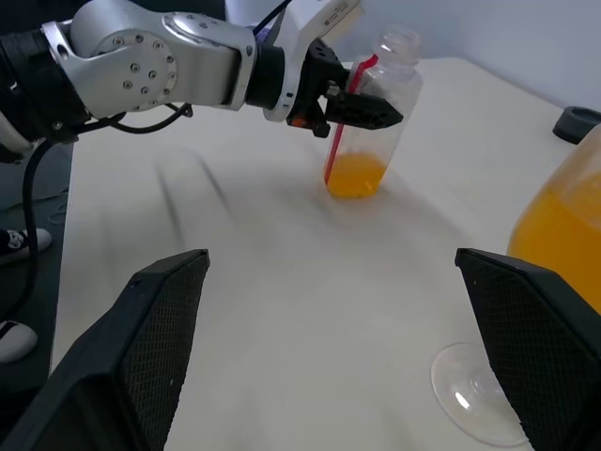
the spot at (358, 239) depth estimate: 32.6cm
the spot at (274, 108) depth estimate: 27.9cm
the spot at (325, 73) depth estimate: 27.9cm
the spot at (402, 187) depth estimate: 39.5cm
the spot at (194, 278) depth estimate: 9.4cm
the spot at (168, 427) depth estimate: 7.4cm
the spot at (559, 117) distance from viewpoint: 55.8cm
